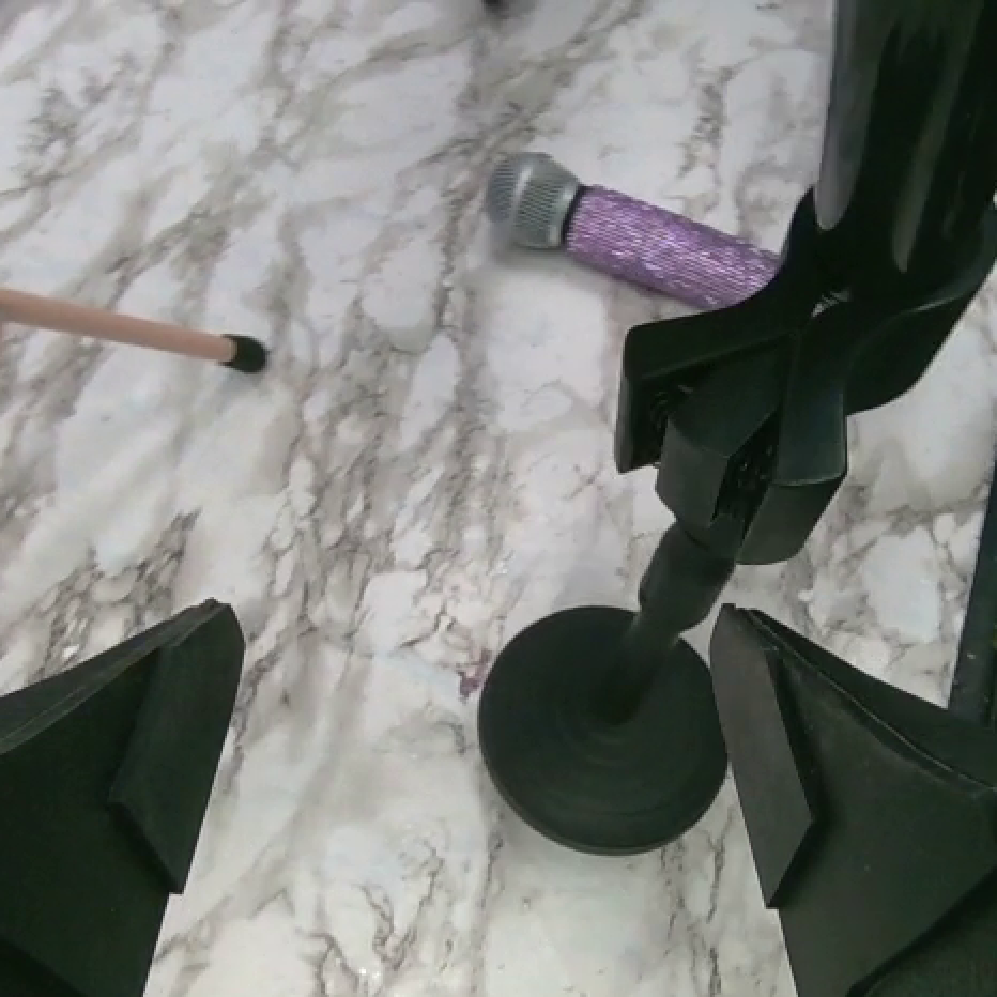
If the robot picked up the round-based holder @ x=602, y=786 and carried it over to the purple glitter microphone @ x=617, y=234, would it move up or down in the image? Up.
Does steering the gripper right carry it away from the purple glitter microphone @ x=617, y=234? No.
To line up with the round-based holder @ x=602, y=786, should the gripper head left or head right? Right.
